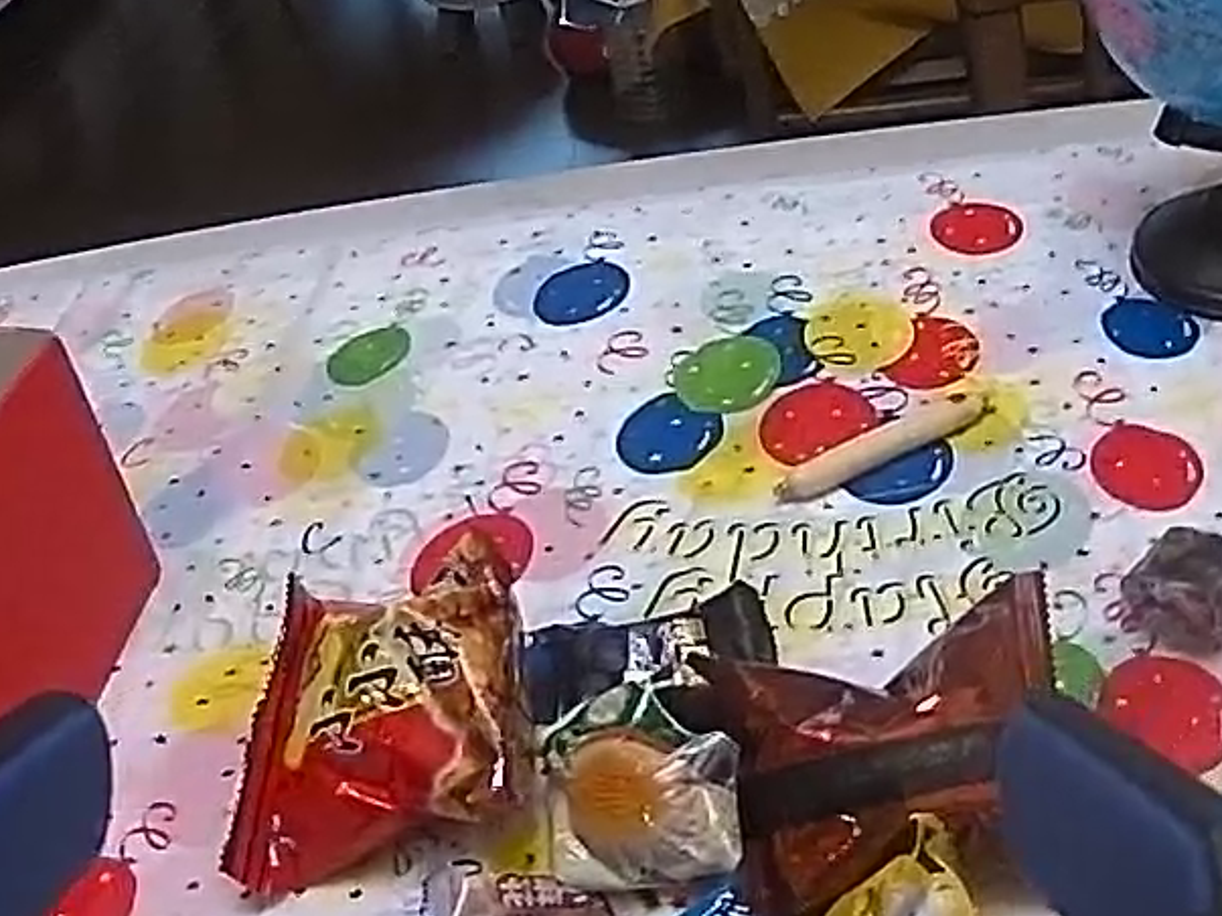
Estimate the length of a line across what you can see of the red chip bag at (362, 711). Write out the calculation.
Actual span ~ 6.9 cm
Edges: (333, 603), (396, 838)
Span in the image = sqrt((396 - 333)**2 + (838 - 603)**2) = 243 px
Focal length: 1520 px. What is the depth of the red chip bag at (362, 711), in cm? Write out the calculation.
Distance from the camera = focal length * actual span / span in the image = 1520 * 6.9 / 243 = 43.2 cm
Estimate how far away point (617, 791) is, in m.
0.39
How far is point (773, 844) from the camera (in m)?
0.36
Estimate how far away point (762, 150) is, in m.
0.75
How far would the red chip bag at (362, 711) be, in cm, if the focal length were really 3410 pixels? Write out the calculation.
Distance from the camera = focal length * actual span / span in the image = 3410 * 6.9 / 243 = 96.8 cm
